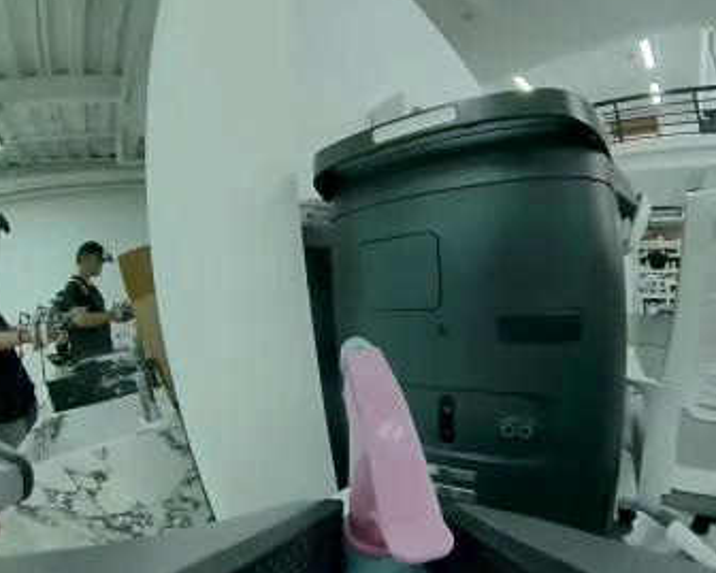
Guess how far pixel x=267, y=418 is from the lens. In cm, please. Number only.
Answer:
53.7
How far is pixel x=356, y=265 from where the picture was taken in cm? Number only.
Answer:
58.7
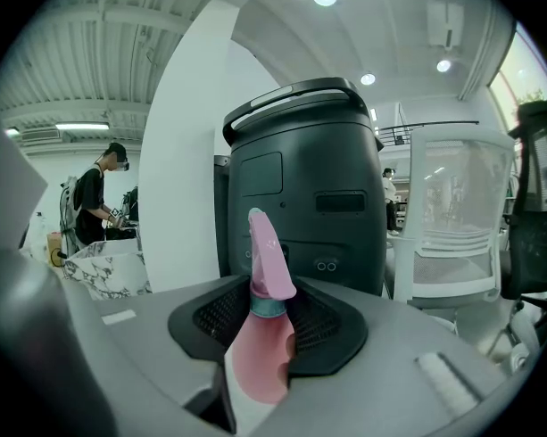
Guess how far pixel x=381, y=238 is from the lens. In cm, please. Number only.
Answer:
29.9
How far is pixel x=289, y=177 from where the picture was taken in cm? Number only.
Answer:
34.9
